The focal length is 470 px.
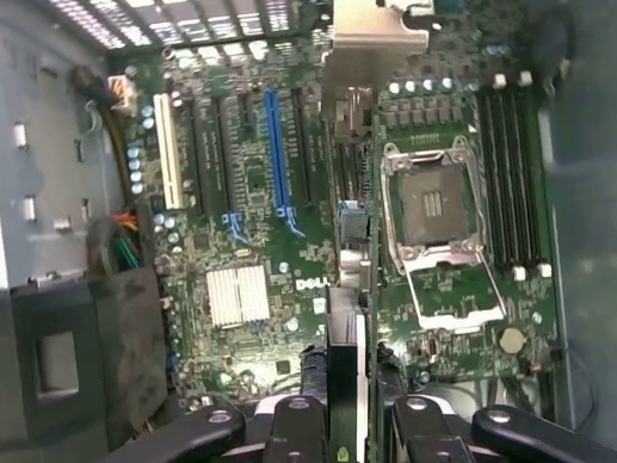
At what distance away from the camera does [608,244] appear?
0.292 metres

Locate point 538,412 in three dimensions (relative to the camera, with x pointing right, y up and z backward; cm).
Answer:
(19.2, -15.1, -38.4)

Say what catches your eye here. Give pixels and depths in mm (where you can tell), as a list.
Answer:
- gpu (349,338): 138 mm
- silver bracket (366,34)
- motherboard (244,244): 366 mm
- CPU socket (436,213): 363 mm

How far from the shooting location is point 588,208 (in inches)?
12.19

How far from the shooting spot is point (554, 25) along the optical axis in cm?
32.1

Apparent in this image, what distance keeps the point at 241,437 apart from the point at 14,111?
0.229m

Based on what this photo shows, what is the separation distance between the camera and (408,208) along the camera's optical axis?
1.191ft

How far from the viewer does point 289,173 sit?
1.192ft

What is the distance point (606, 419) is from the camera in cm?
31.4

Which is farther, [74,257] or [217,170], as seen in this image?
[217,170]

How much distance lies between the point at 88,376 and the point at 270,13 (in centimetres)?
25.2

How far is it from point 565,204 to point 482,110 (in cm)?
9.5

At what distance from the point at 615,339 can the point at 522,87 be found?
19.4 centimetres

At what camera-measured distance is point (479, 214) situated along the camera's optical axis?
1.189 feet

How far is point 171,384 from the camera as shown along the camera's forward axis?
0.369 metres

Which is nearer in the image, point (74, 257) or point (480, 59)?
point (74, 257)

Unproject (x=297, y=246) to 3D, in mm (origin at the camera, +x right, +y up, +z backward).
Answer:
(-8, -11, -366)

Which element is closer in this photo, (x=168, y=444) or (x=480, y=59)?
(x=168, y=444)
